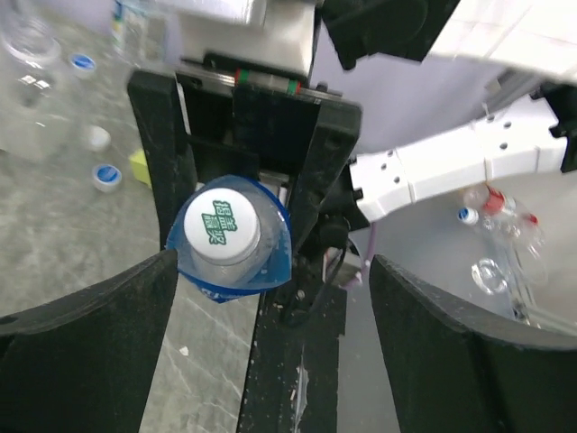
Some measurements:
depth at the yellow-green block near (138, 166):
17 in
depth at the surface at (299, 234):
8 in
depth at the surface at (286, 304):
18 in
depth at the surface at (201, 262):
7 in
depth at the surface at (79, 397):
3 in
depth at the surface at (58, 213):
15 in
